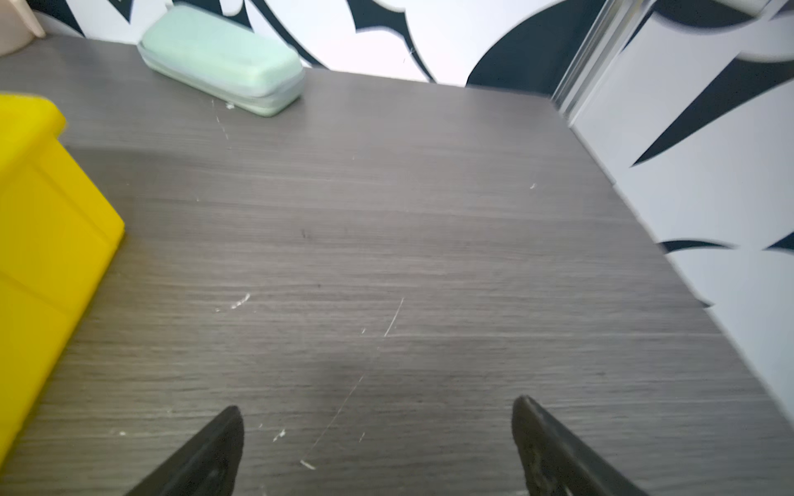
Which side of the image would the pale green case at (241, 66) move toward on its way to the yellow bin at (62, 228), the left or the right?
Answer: left
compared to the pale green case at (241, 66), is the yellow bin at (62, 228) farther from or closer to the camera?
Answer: closer
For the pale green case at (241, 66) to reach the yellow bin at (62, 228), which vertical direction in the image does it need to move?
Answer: down
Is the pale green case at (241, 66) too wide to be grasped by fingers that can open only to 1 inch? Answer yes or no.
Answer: yes
